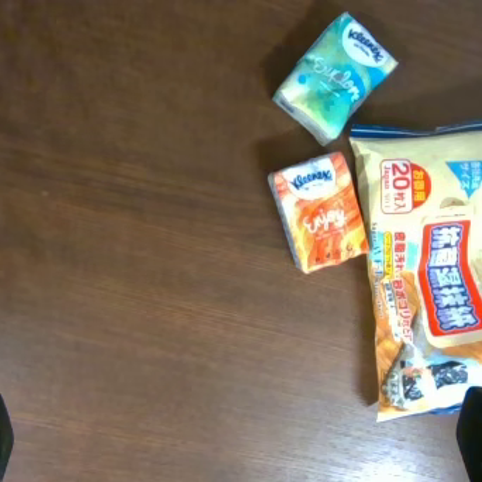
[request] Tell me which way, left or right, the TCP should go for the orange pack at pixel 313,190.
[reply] Right for the orange pack at pixel 313,190.
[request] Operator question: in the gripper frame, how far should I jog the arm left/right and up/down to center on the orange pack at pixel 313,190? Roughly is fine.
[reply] You'd move 5 cm to the right and 3 cm down.
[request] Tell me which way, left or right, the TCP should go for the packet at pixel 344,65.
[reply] Right for the packet at pixel 344,65.
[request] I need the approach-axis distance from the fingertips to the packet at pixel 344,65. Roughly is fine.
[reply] About 26 cm along the axis.
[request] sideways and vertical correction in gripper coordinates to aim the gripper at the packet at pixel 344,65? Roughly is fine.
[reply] To line the gripper up with the packet at pixel 344,65 in its own frame, it should move 7 cm to the right and 5 cm up.
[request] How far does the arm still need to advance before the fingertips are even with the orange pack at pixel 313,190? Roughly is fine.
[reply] Still 23 cm.
